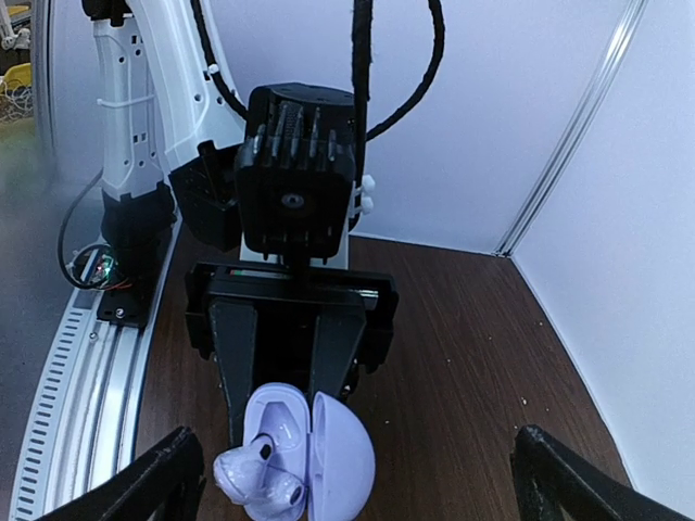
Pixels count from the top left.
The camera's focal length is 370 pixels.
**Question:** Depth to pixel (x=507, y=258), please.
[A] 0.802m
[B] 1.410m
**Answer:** [A] 0.802m

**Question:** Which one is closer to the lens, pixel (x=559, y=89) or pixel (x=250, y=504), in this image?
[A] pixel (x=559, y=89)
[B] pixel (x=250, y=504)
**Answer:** [B] pixel (x=250, y=504)

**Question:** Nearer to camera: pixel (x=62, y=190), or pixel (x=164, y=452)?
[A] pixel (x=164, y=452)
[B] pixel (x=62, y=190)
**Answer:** [A] pixel (x=164, y=452)

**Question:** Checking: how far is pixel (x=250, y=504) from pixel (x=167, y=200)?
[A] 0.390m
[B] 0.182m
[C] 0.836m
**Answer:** [A] 0.390m

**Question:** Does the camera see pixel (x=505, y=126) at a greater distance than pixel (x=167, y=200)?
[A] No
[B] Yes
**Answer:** [B] Yes

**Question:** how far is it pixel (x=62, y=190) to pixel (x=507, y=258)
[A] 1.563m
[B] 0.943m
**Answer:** [B] 0.943m

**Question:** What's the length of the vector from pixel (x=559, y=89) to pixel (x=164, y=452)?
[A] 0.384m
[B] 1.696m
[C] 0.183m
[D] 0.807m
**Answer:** [D] 0.807m

